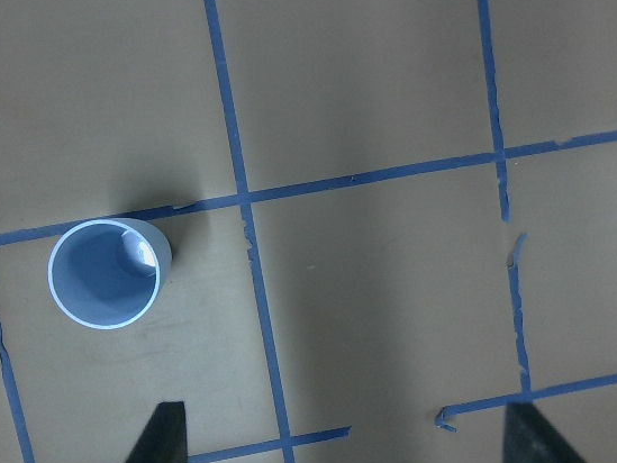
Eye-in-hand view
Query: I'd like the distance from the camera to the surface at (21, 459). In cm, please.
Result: 48.9 centimeters.
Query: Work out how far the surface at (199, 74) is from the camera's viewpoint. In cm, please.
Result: 46.1 centimeters or so.
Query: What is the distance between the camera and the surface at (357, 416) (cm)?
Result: 50.9 centimeters, roughly.
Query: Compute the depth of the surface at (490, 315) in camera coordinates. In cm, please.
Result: 50.7 centimeters or so.
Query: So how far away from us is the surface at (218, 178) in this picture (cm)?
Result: I'd estimate 47.3 centimeters.
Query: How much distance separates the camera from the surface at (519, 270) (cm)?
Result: 50.4 centimeters, roughly.
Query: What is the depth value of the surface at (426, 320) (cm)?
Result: About 50.3 centimeters from the camera.
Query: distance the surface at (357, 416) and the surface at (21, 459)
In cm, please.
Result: Around 32.2 centimeters.
